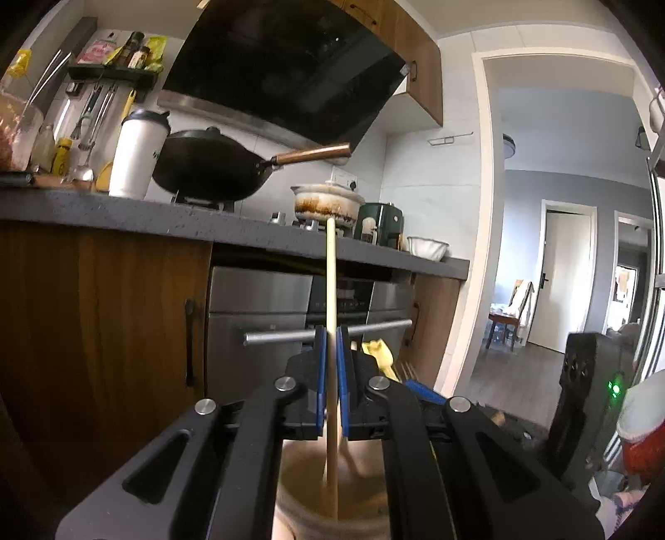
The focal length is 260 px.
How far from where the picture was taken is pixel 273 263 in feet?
1.590

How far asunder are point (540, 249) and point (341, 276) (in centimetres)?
346.4

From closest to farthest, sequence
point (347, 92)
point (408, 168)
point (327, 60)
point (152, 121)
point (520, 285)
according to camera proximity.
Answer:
point (152, 121) < point (327, 60) < point (347, 92) < point (408, 168) < point (520, 285)

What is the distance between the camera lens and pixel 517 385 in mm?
1553

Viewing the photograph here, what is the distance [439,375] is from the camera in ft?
3.513

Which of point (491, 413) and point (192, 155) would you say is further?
point (192, 155)

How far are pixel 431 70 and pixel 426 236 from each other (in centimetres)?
97.6

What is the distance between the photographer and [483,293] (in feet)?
3.269

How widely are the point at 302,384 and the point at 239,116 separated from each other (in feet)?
3.317

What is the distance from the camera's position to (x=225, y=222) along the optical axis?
34.7 cm

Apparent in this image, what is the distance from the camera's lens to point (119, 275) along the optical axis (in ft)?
0.893

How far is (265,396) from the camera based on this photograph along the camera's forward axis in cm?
7.3

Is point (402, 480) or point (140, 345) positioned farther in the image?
point (140, 345)

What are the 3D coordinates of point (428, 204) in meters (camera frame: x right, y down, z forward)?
(0.506, -0.347, 1.203)

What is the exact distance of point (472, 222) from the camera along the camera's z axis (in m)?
1.018

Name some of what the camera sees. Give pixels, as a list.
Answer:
- ceramic holder (332, 494)
- wooden chopstick (331, 290)

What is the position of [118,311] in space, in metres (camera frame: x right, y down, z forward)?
(-0.308, 0.057, 0.276)

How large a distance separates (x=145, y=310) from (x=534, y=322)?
4.100 m
